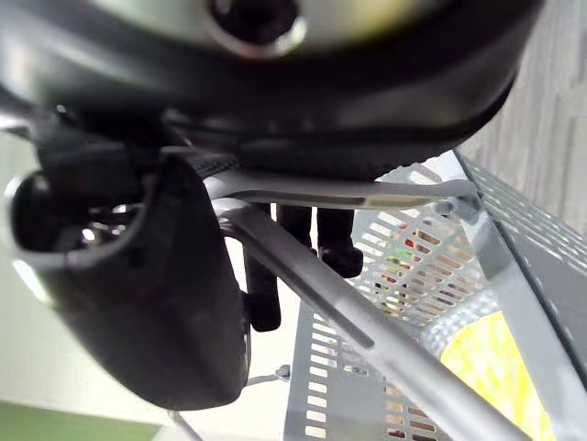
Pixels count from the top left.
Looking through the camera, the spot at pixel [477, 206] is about 13.3 centimeters away.
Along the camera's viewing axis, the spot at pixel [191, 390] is 6.8 centimeters out.
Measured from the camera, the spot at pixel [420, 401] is 7.3 centimeters away.
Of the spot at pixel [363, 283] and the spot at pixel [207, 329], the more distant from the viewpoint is the spot at pixel [363, 283].
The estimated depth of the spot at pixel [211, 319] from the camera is 6.2 centimeters.
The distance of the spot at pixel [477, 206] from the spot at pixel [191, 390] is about 13.9 centimeters.
